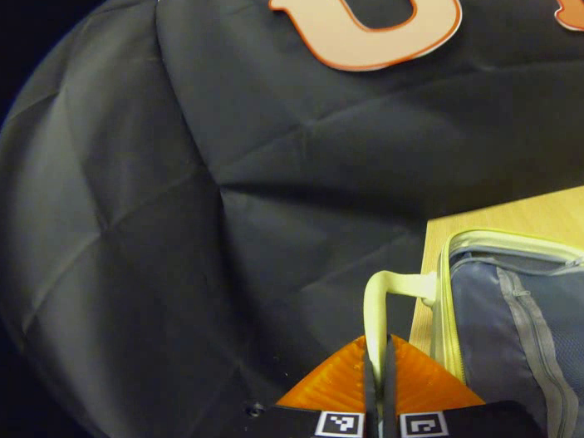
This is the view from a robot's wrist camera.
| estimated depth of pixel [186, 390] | 38 cm. |
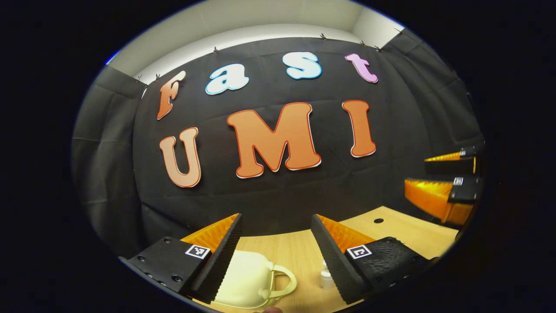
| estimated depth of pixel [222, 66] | 59 cm. |
